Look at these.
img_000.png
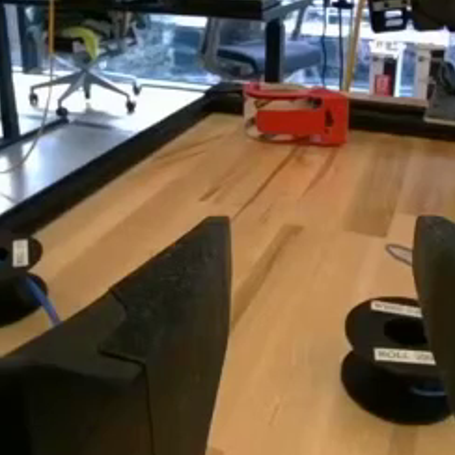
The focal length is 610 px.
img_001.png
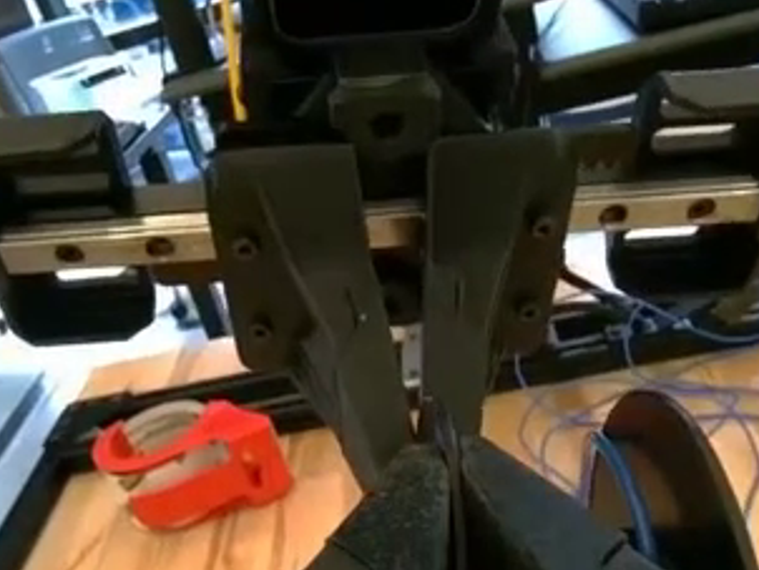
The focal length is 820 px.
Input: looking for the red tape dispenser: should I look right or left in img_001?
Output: Left.
